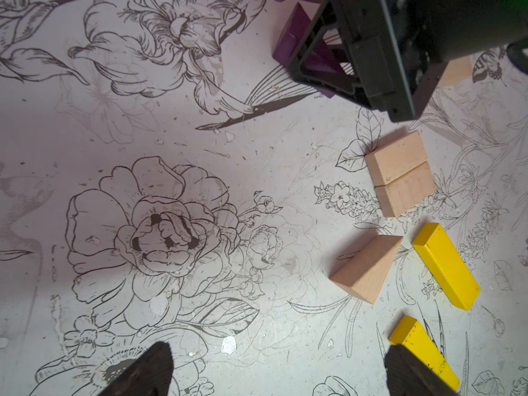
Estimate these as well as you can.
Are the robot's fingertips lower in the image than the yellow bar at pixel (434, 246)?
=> Yes.
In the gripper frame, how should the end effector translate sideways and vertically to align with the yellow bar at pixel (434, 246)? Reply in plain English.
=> To line the gripper up with the yellow bar at pixel (434, 246) in its own frame, it should move 14.9 centimeters to the right and 4.5 centimeters down.
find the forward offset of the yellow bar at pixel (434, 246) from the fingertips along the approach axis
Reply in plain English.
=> The yellow bar at pixel (434, 246) lies ahead of the gripper tips, along the gripper axis, by 14.1 centimeters.
